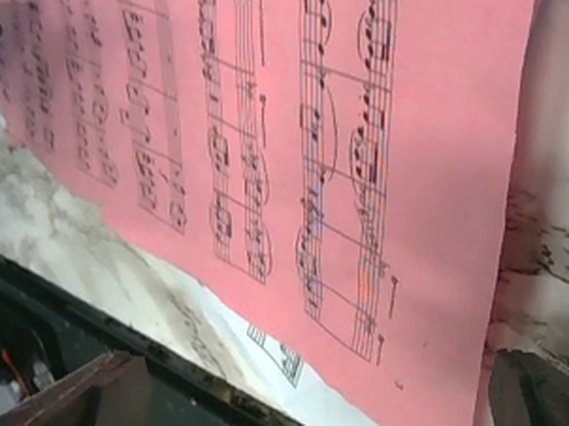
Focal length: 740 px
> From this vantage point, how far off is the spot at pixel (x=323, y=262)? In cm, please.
19.5 centimeters
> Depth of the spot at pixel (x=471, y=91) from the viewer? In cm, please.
14.0 centimeters
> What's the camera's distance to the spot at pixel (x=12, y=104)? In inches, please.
12.9 inches
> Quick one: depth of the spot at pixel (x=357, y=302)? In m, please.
0.189 meters
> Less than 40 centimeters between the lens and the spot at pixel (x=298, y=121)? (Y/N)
Y
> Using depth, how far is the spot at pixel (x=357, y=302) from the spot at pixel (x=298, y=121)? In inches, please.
1.9 inches
